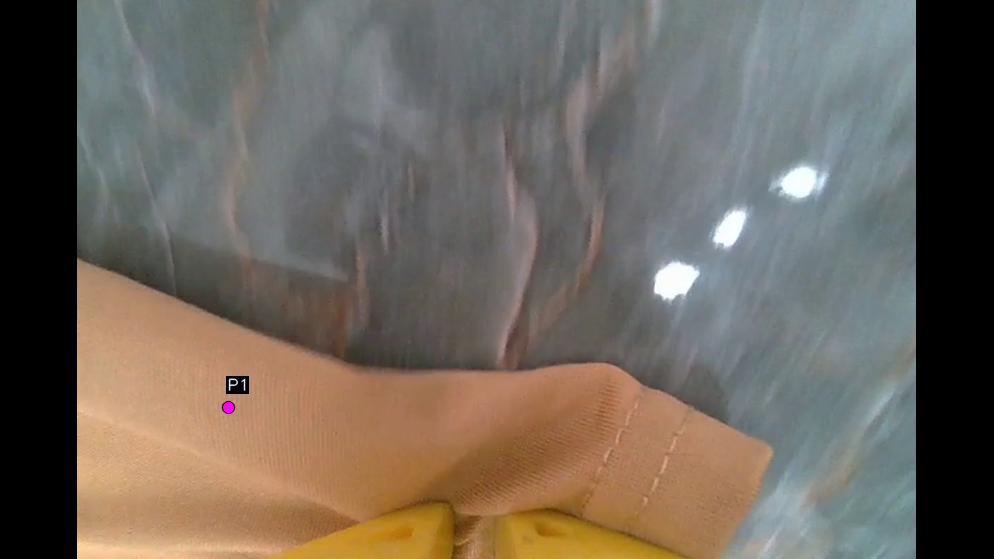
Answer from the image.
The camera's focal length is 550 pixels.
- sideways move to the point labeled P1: left 0.037 metres
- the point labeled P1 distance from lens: 0.082 metres
